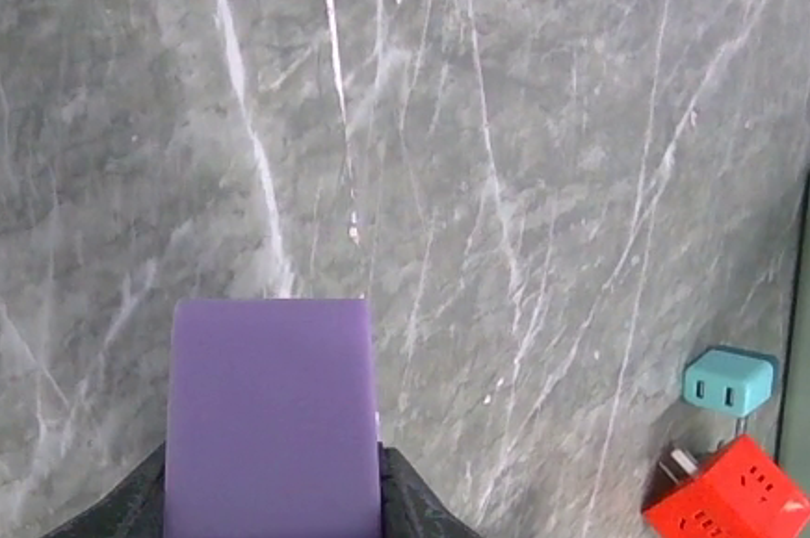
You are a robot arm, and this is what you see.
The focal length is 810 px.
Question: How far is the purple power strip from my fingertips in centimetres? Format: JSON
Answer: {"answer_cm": 3.5}

